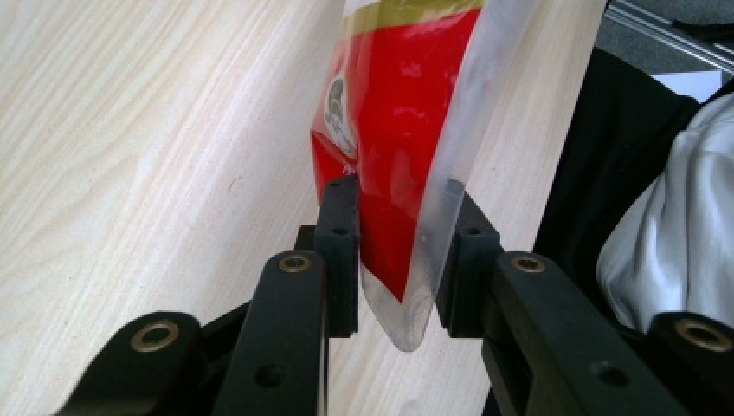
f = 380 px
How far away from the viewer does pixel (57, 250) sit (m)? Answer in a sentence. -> Measured from the camera, pixel (57, 250) is 0.199 m away.
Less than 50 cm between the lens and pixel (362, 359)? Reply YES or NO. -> YES.
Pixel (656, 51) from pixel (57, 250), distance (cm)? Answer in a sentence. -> The estimated distance from pixel (57, 250) to pixel (656, 51) is 145.7 cm.
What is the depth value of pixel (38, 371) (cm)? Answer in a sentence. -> Pixel (38, 371) is at a depth of 18.3 cm.
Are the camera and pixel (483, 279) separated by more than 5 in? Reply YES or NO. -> NO.
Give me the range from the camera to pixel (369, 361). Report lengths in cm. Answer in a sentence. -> The depth of pixel (369, 361) is 20.1 cm.
